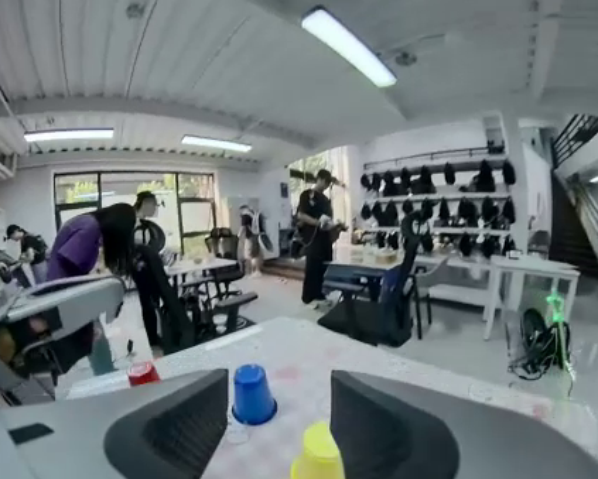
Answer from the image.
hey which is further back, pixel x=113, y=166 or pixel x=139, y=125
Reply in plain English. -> Of pixel x=113, y=166 and pixel x=139, y=125, the one sitting further away is pixel x=113, y=166.
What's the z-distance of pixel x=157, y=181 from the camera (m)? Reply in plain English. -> Pixel x=157, y=181 lies at roughly 4.06m from the camera.
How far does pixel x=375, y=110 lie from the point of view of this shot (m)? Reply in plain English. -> Pixel x=375, y=110 sits 3.10m from the camera.
